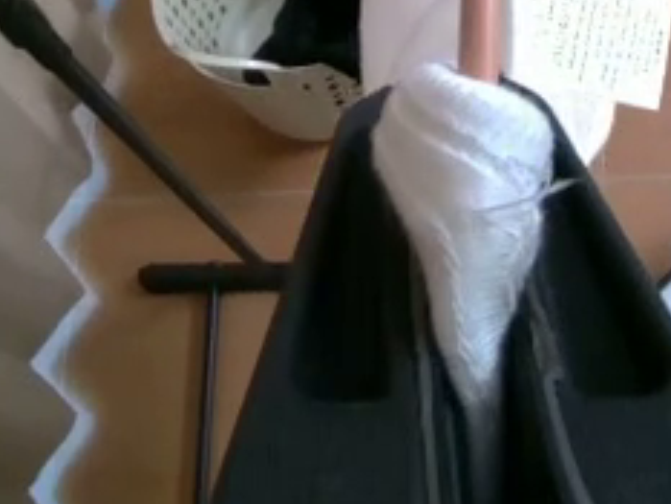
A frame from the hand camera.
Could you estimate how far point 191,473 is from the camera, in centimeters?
about 141.1 centimeters
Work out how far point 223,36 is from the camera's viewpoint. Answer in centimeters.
about 152.9 centimeters
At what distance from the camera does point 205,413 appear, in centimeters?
about 141.4 centimeters
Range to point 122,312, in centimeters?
about 150.8 centimeters
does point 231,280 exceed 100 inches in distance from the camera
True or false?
false
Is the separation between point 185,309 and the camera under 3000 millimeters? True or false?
true
